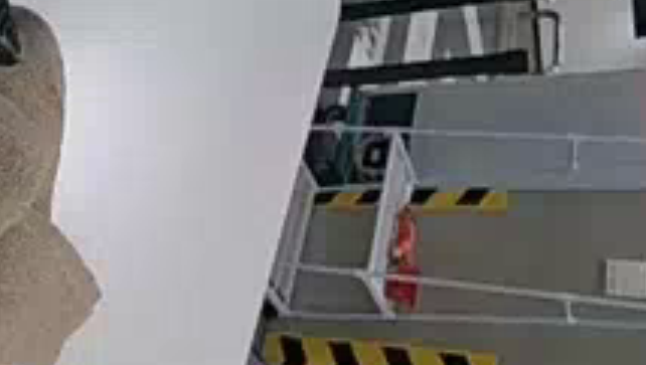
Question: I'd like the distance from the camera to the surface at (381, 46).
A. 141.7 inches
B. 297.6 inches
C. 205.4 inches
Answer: A

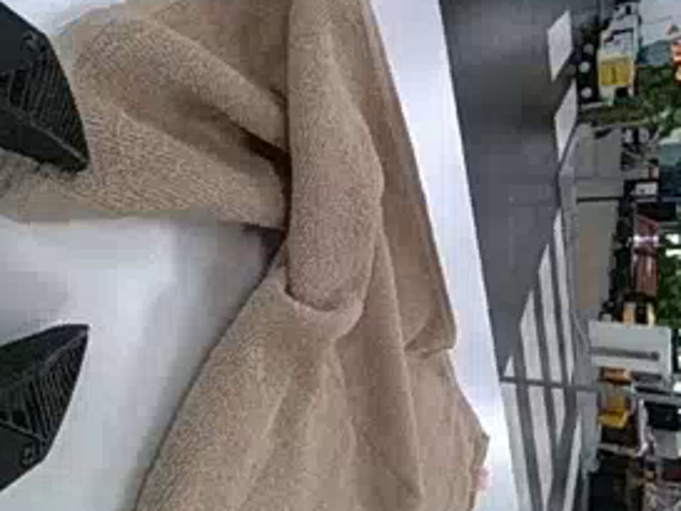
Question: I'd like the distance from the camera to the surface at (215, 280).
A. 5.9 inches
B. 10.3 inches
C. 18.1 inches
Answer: B

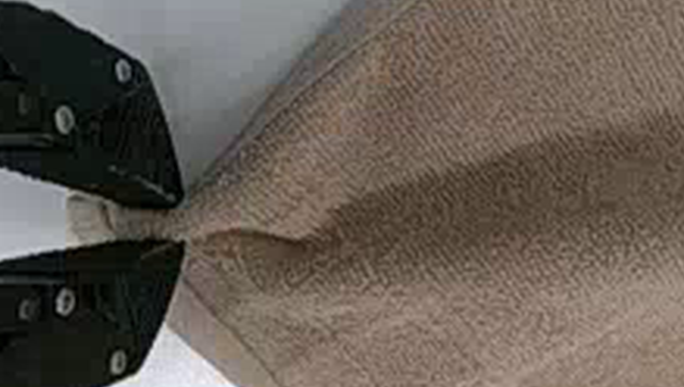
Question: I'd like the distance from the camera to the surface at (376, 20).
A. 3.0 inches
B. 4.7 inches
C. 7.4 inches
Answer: C

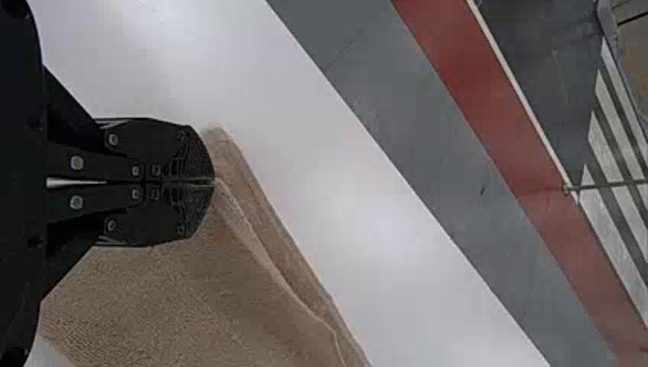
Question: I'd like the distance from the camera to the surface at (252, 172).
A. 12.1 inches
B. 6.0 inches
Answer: A

